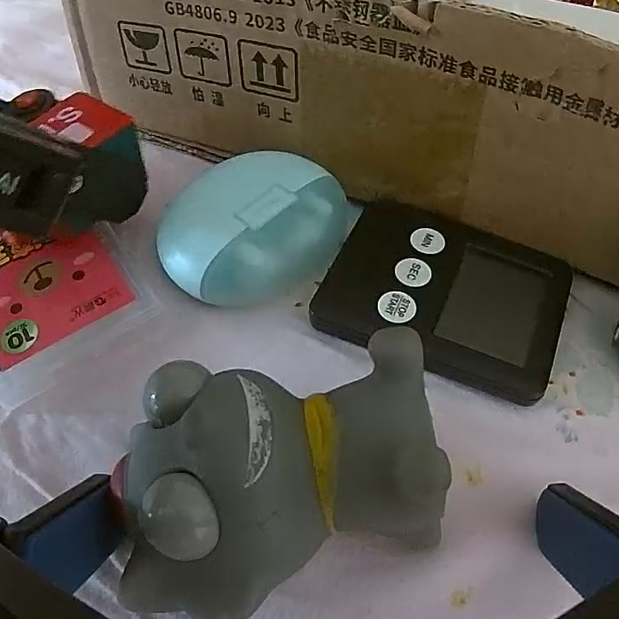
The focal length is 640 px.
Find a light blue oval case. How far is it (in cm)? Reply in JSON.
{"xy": [250, 232], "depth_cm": 17.2}
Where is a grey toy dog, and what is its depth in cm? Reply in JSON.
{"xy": [285, 462], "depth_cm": 10.9}
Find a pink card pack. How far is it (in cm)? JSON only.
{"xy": [37, 291], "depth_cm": 17.4}
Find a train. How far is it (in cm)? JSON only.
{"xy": [89, 119], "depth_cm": 17.3}
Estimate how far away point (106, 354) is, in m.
0.172
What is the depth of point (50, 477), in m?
0.151
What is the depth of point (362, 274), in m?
0.180
